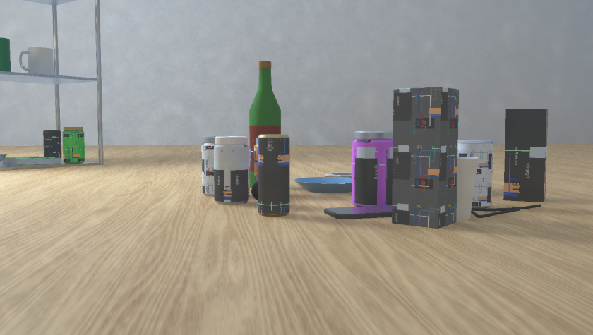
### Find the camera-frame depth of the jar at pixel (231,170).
The depth of the jar at pixel (231,170) is 107.5 cm.

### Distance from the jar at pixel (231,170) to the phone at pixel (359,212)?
Between the phone at pixel (359,212) and the jar at pixel (231,170), the distance is 27.4 cm.

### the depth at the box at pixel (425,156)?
The depth of the box at pixel (425,156) is 83.6 cm.

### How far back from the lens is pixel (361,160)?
In camera coordinates, pixel (361,160) has a depth of 102.4 cm.

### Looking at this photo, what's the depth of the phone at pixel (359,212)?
The camera sees the phone at pixel (359,212) at a depth of 93.1 cm.

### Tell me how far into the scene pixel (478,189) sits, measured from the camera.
Seen from the camera, pixel (478,189) lies at a depth of 102.7 cm.

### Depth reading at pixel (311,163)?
Relative to the camera, pixel (311,163) sits at a depth of 230.6 cm.

